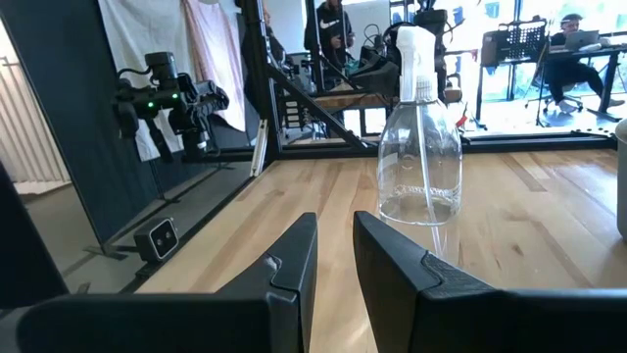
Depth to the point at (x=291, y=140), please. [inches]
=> It's about 36.9 in away.
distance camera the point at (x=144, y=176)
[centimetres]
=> Estimated at 256.5 cm.
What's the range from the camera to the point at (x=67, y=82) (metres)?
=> Depth: 1.940 m.
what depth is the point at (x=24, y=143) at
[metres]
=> Maybe 2.645 m.
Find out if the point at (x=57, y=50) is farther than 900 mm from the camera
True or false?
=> True
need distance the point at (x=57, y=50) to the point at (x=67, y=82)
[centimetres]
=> Looks like 18.5 cm.
